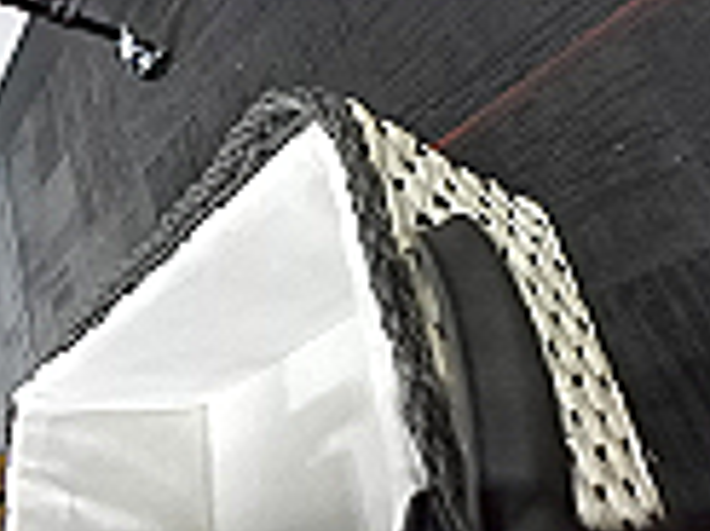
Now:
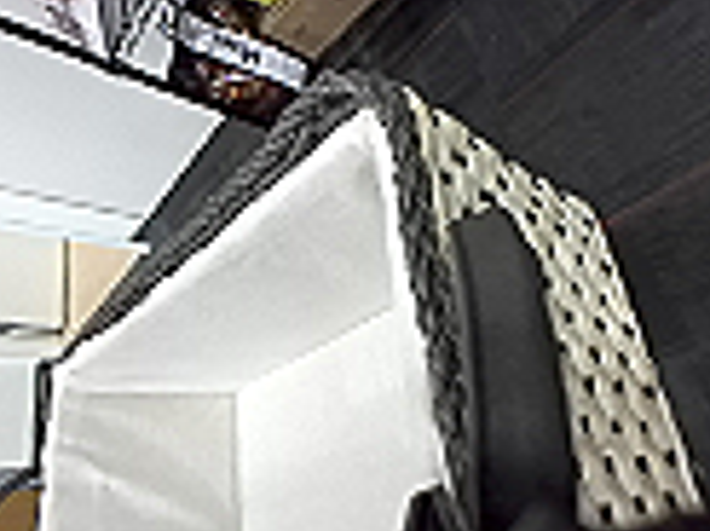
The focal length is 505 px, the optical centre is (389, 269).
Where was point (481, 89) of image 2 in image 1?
out of view
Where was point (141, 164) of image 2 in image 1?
out of view
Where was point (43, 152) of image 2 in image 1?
out of view
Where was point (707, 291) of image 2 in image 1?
[581, 215]
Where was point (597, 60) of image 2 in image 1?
out of view
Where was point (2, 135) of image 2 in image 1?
out of view
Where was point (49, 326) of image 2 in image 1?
out of view
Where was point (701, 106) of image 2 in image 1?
out of view
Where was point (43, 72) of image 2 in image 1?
out of view
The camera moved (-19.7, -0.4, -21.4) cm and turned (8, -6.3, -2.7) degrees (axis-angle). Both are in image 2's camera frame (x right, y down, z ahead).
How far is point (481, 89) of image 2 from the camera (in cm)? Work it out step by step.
Match in image 1: out of view, so can't triangulate
Depth by eye ≈ 106.3 cm
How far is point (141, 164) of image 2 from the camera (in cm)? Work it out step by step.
Match in image 1: out of view, so can't triangulate
Depth by eye ≈ 179.0 cm
